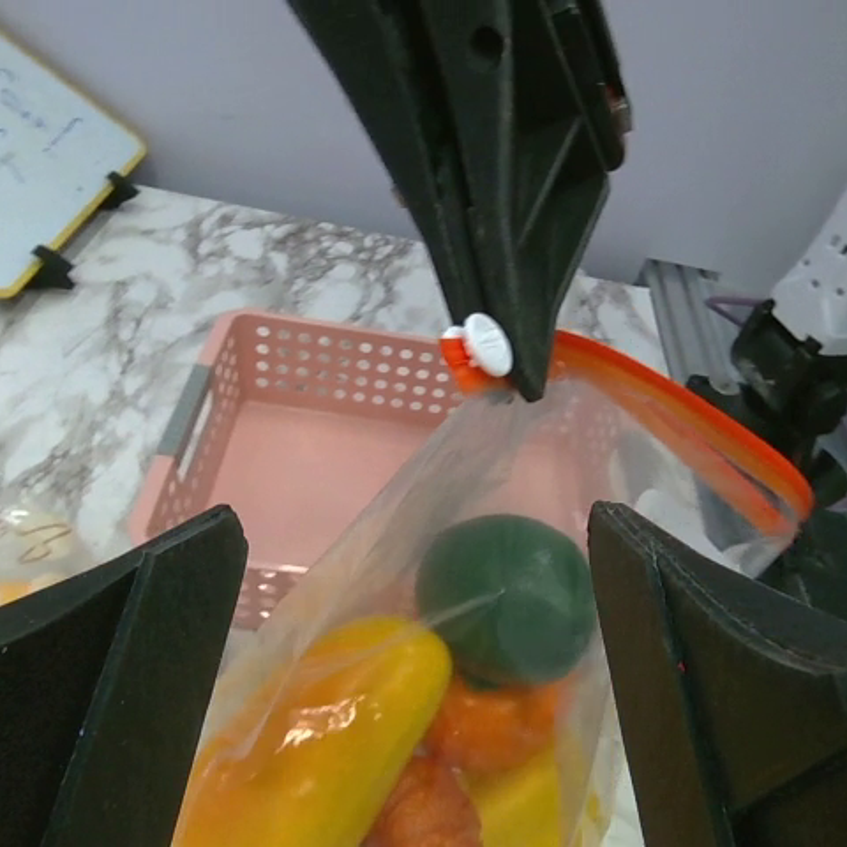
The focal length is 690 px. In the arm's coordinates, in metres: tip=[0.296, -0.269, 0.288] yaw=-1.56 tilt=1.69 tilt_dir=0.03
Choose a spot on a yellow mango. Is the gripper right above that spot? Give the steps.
Yellow mango: pixel (302, 772)
Spot straight below the gripper: (365, 755)
Error right in the image ≈ -0.021 m
Error up in the image ≈ -0.006 m
Image right, in the arm's axes = (cos(yaw), sin(yaw)) = (cos(-1.56), sin(-1.56)) = (0.011, -1.000)
Image up, in the arm's axes = (-sin(yaw), cos(yaw)) = (1.000, 0.011)
Move = error right × image right + error up × image up = -0.021 × (0.011, -1.000) + (-0.006) × (1.000, 0.011) = (-0.006, 0.021) m
New position = tip + move = (0.296, -0.269) + (-0.006, 0.021) = (0.290, -0.248) m
Distance to move = √((-0.006)² + 0.021²) = 0.022 m
Lined up (within 0.02 m)? 0.022 ≥ 0.02, so no
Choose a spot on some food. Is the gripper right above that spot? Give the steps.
Food: pixel (505, 644)
Spot straight below the gripper: (365, 755)
Error right in the image ≈ 0.049 m
Error up in the image ≈ 0.040 m
Image right, in the arm's axes = (cos(yaw), sin(yaw)) = (cos(-1.56), sin(-1.56)) = (0.011, -1.000)
Image up, in the arm's axes = (-sin(yaw), cos(yaw)) = (1.000, 0.011)
Move = error right × image right + error up × image up = 0.049 × (0.011, -1.000) + 0.040 × (1.000, 0.011) = (0.041, -0.049) m
New position = tip + move = (0.296, -0.269) + (0.041, -0.049) = (0.337, -0.318) m
Distance to move = √(0.041² + (-0.049)²) = 0.064 m
Lined up (within 0.02 m)? 0.064 ≥ 0.02, so no
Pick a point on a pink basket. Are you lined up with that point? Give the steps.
Pink basket: pixel (297, 415)
Spot straight below the gripper: (365, 755)
Error right in the image ≈ -0.065 m
Error up in the image ≈ 0.305 m
Image right, in the arm's axes = (cos(yaw), sin(yaw)) = (cos(-1.56), sin(-1.56)) = (0.011, -1.000)
Image up, in the arm's axes = (-sin(yaw), cos(yaw)) = (1.000, 0.011)
Move = error right × image right + error up × image up = -0.065 × (0.011, -1.000) + 0.305 × (1.000, 0.011) = (0.304, 0.068) m
New position = tip + move = (0.296, -0.269) + (0.304, 0.068) = (0.600, -0.201) m
Distance to move = √(0.304² + 0.068²) = 0.312 m
Lined up (within 0.02 m)? 0.312 ≥ 0.02, so no
